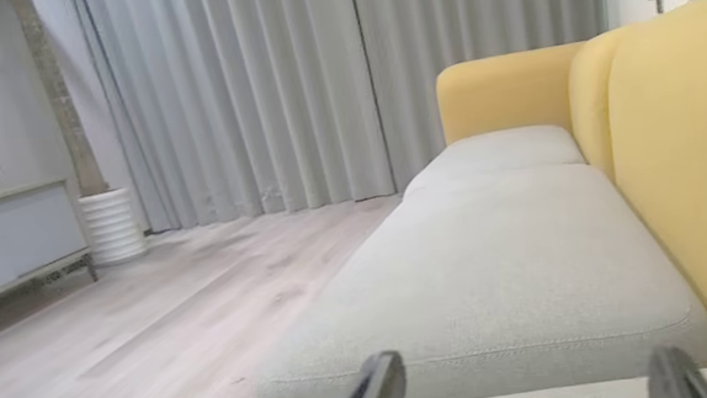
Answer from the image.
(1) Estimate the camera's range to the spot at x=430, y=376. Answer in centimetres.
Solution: 65.1 cm or so.
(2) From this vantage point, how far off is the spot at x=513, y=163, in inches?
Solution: The depth is 71.0 in.
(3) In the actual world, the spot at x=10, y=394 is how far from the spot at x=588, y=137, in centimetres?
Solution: I'd say 184.8 cm.
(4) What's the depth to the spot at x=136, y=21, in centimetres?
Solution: 415.7 cm or so.
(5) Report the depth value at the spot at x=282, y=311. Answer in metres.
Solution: I'd estimate 2.098 m.
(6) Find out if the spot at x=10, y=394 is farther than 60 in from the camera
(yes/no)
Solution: yes
